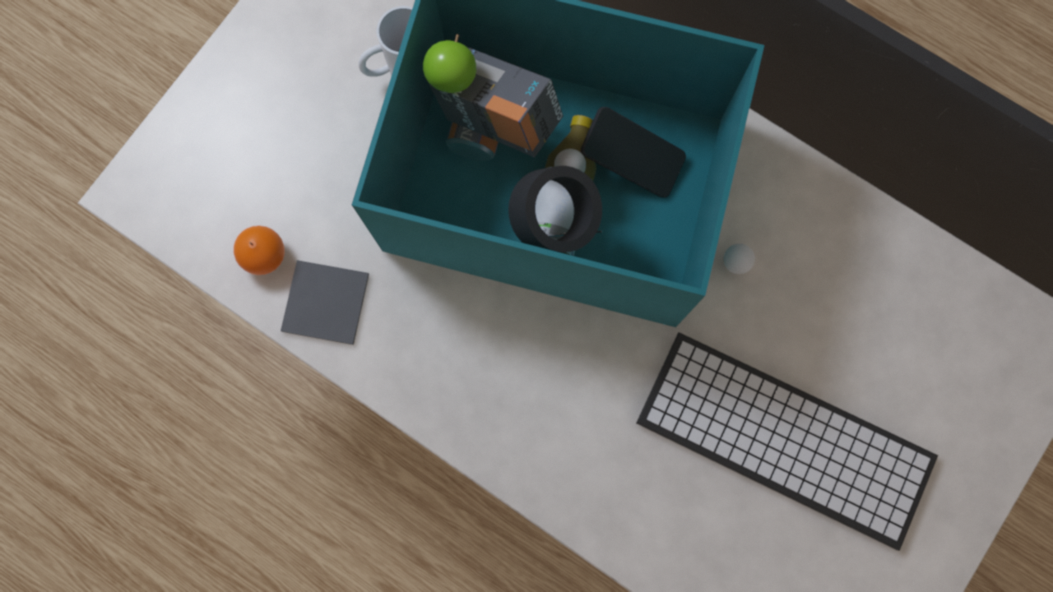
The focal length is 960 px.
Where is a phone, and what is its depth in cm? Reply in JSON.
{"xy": [633, 152], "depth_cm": 124.4}
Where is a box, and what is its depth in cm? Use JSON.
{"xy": [504, 104], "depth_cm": 112.2}
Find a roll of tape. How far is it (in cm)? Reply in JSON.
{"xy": [581, 202], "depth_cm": 116.3}
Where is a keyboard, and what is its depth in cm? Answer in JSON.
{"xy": [788, 441], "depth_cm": 120.4}
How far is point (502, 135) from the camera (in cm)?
116.9
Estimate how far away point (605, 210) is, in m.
1.28
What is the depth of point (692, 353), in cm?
122.9
